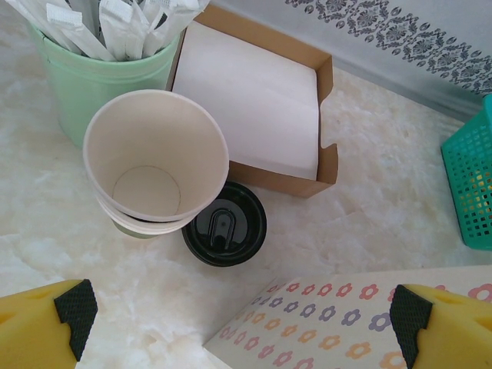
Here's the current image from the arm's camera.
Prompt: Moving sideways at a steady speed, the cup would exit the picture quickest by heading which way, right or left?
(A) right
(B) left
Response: B

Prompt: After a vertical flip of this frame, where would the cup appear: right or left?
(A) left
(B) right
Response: A

